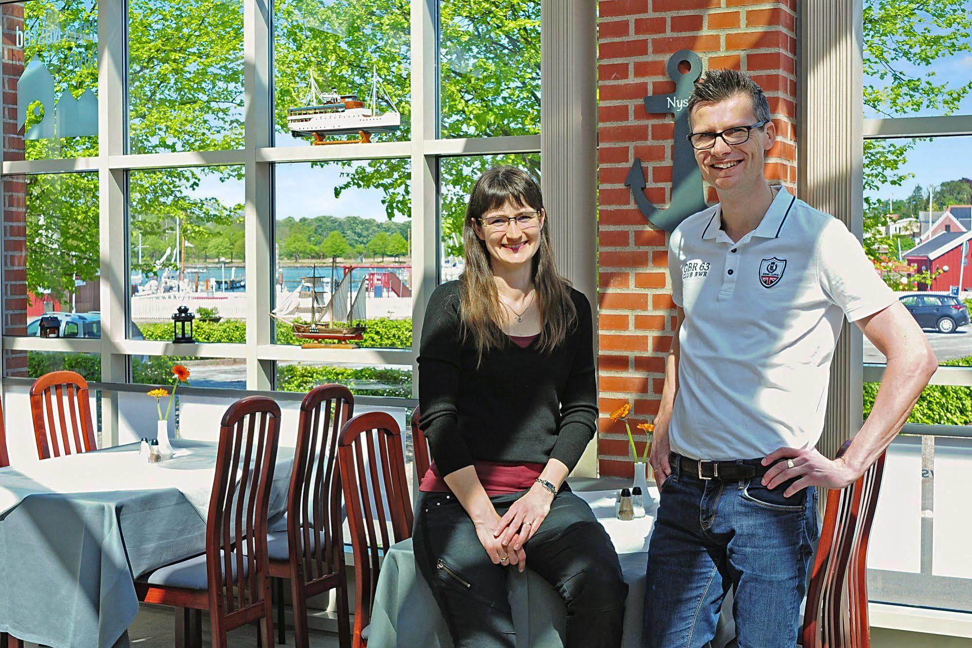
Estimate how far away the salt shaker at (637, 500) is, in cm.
277.7
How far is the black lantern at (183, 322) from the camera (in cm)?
488.7
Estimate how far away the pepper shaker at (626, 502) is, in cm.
274.6
